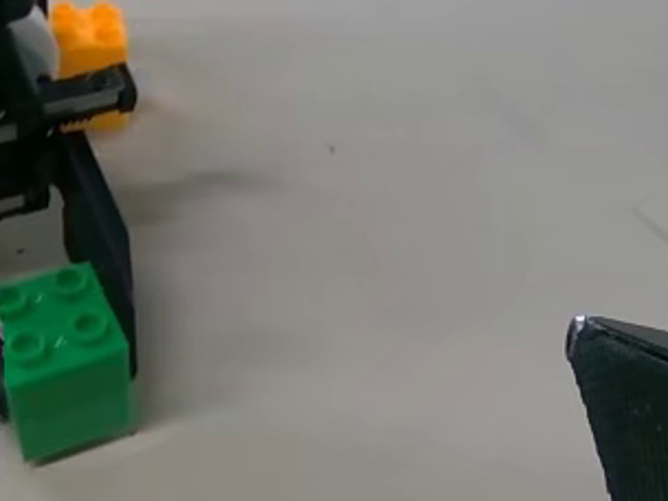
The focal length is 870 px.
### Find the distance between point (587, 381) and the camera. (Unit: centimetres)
Somewhere near 10.3 cm.

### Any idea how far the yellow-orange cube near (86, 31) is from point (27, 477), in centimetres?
Roughly 17.5 cm.

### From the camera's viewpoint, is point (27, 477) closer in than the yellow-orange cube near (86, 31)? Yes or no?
Yes

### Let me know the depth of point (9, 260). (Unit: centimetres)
The camera is 27.5 cm from point (9, 260).

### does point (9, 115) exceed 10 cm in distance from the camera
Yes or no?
Yes

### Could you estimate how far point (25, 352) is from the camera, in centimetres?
The camera is 19.9 cm from point (25, 352).

